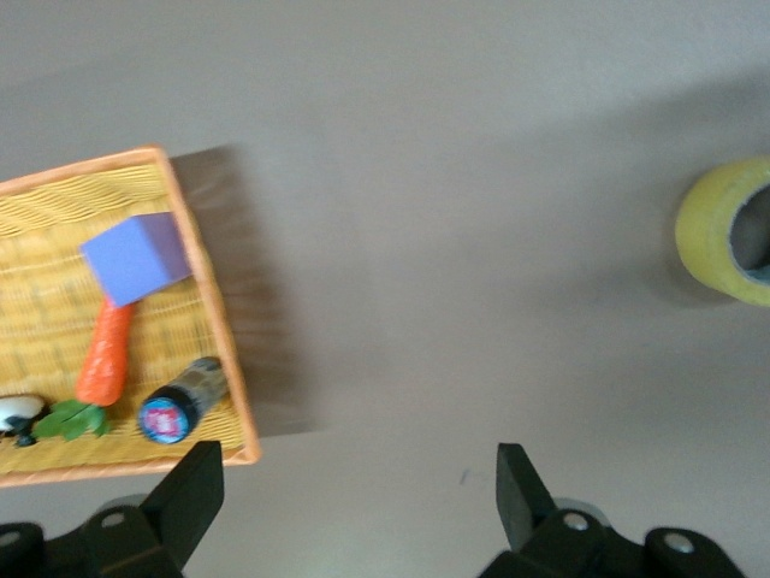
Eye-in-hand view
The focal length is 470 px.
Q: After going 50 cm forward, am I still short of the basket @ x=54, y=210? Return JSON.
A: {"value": false}
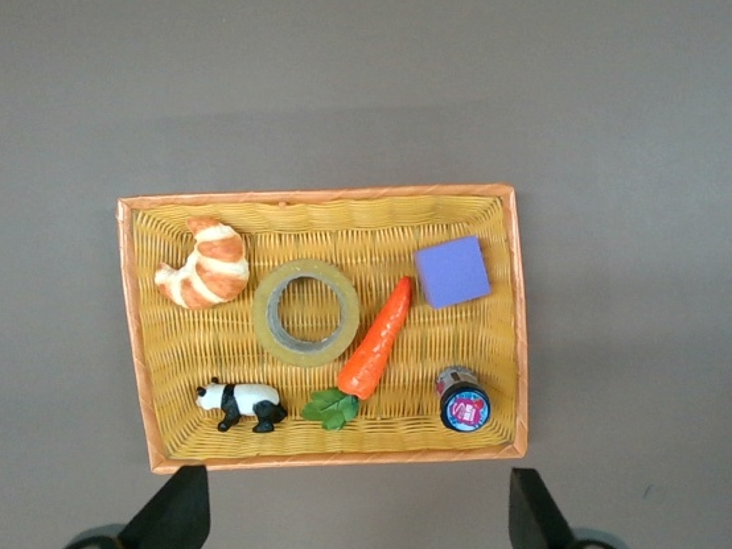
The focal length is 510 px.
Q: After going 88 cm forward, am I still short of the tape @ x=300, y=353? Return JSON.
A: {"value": false}
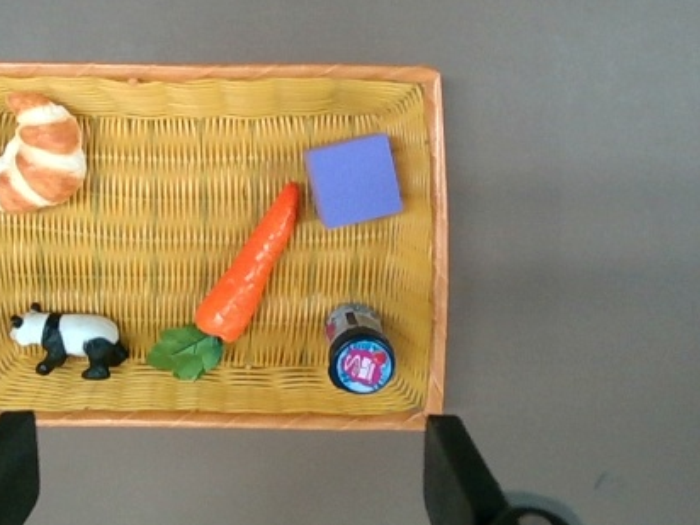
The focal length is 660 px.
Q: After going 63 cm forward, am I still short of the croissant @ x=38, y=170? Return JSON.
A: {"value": false}
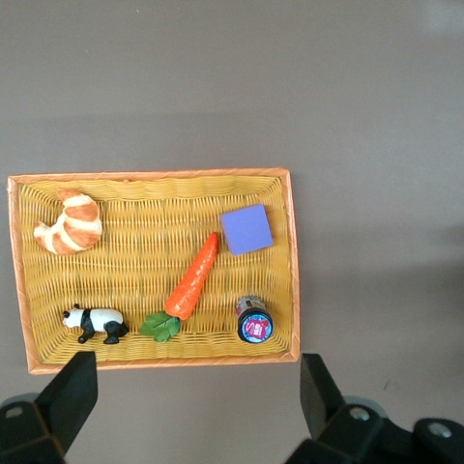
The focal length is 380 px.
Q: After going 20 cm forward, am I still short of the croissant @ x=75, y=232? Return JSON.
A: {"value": true}
